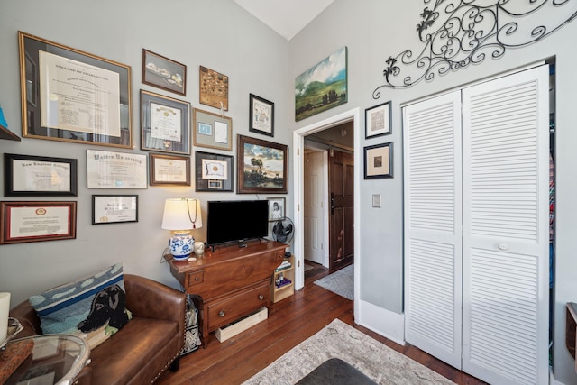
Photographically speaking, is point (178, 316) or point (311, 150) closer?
point (178, 316)

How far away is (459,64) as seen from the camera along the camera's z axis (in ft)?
4.80

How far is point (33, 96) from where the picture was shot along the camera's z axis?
1.37m

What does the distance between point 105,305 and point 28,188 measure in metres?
0.94

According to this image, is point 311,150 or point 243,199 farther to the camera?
point 311,150

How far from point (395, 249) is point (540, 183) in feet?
3.25

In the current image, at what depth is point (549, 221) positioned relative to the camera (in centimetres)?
119

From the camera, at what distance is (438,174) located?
5.17ft

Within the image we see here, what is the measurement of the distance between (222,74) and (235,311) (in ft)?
8.12

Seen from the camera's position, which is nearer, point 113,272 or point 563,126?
point 563,126

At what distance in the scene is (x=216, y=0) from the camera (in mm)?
2221

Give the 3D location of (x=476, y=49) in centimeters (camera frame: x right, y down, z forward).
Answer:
(130, -99, 139)

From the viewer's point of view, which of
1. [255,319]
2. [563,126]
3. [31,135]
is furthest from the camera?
[255,319]

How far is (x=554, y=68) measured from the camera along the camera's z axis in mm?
1196

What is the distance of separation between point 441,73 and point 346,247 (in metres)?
2.95

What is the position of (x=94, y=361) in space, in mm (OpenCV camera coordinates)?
(-1009, 876, 1042)

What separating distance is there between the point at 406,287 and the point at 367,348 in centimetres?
62

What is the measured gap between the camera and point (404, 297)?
177 cm

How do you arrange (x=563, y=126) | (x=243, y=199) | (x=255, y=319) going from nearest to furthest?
(x=563, y=126), (x=255, y=319), (x=243, y=199)

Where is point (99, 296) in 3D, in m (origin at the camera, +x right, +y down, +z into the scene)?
(-1.20, 0.66, 1.28)

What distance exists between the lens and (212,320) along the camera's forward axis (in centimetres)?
172

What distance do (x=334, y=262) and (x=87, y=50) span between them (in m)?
3.81

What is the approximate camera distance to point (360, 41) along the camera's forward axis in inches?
81.0
